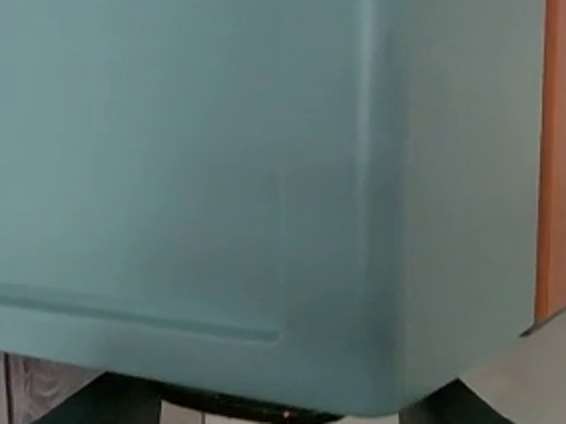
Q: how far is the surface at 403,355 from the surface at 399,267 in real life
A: 1.1 cm
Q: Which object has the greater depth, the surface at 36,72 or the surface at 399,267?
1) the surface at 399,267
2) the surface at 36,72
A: 2
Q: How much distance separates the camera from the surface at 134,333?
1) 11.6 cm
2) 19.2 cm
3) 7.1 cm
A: 1
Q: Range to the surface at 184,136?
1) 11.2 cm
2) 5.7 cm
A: 1
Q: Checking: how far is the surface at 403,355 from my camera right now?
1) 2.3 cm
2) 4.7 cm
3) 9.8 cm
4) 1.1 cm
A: 3
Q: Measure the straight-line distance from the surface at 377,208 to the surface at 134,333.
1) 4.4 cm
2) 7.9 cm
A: 1
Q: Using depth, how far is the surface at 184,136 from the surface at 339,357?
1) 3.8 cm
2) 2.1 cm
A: 1
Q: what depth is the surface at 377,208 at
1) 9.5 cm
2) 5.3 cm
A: 1
